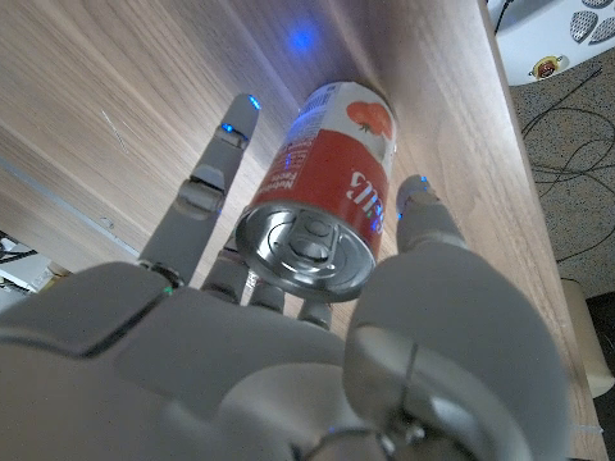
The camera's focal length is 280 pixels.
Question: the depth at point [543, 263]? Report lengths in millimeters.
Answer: That's 222 millimeters.

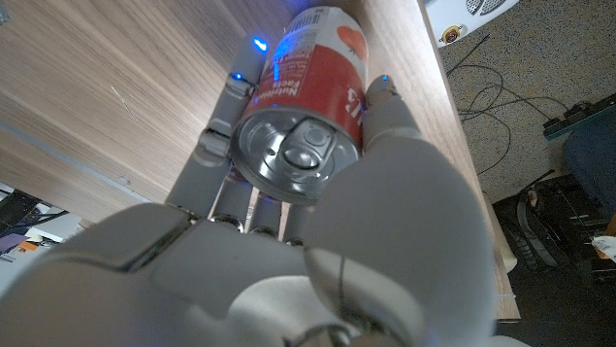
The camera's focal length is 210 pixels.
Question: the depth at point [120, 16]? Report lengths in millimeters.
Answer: That's 152 millimeters.

